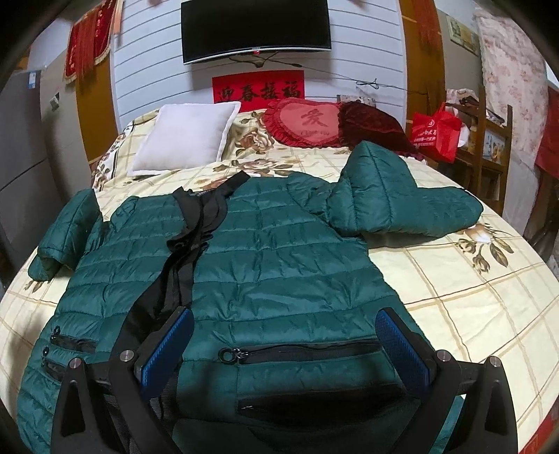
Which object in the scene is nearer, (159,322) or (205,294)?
(159,322)

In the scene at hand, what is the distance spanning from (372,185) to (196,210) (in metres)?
0.272

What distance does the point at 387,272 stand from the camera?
244mm

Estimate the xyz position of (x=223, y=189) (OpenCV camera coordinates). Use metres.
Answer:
(-0.110, -0.111, 0.387)

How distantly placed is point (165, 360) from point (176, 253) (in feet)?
0.645

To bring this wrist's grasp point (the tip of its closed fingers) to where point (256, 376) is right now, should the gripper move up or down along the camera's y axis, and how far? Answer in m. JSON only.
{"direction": "down", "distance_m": 0.057}

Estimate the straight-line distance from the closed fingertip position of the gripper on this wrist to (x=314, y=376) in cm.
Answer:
6.1

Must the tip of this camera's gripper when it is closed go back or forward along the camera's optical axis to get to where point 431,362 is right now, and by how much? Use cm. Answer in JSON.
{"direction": "back", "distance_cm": 7.2}

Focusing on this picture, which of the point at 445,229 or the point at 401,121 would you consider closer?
the point at 445,229

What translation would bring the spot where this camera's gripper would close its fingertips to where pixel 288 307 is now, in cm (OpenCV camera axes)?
(0.5, 1.7, 6.0)

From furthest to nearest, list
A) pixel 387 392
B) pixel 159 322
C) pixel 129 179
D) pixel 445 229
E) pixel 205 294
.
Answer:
pixel 129 179
pixel 445 229
pixel 205 294
pixel 159 322
pixel 387 392

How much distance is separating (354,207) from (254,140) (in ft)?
2.799

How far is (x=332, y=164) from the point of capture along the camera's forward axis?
614 mm

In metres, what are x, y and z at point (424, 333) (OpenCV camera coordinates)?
(0.144, 0.086, 0.171)

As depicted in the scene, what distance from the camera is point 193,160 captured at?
71.9 cm

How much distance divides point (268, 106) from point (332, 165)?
26.15 inches

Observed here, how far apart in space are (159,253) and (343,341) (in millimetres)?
250

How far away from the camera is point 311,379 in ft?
0.435

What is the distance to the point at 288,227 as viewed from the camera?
29.6 cm

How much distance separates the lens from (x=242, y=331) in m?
0.169

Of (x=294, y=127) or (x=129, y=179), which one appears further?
(x=294, y=127)

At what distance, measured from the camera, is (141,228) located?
316 mm

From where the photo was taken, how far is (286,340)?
16.1 centimetres

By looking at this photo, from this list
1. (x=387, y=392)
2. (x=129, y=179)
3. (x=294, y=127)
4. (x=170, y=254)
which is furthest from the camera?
(x=294, y=127)

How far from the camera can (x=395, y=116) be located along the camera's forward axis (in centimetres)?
102.2

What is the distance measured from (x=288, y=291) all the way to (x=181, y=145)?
772 mm

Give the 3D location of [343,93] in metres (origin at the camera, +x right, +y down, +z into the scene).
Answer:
(0.348, -0.875, 0.956)
